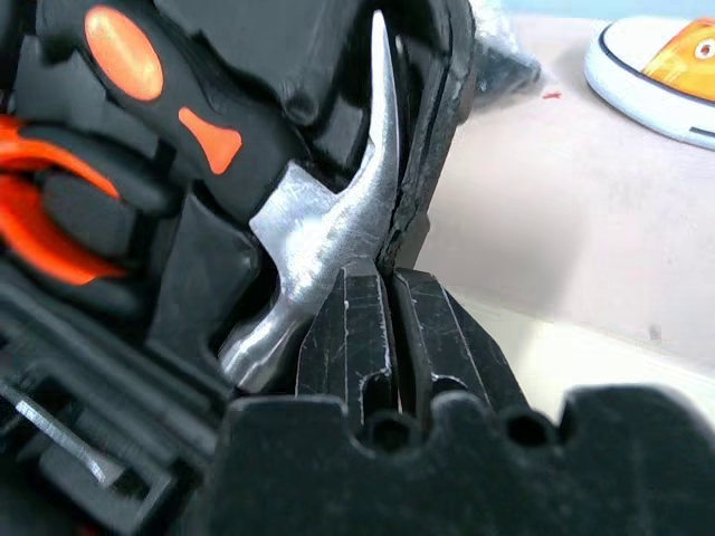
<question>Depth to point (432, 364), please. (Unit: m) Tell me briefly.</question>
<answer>The depth of point (432, 364) is 0.069 meters.</answer>
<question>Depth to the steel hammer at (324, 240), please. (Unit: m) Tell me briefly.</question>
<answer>The depth of the steel hammer at (324, 240) is 0.122 meters.</answer>
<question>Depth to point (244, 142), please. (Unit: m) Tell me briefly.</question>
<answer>The depth of point (244, 142) is 0.124 meters.</answer>
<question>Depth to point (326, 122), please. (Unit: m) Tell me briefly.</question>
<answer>The depth of point (326, 122) is 0.120 meters.</answer>
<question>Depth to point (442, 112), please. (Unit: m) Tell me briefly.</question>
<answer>The depth of point (442, 112) is 0.109 meters.</answer>
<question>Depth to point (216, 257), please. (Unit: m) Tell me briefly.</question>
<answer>The depth of point (216, 257) is 0.138 meters.</answer>
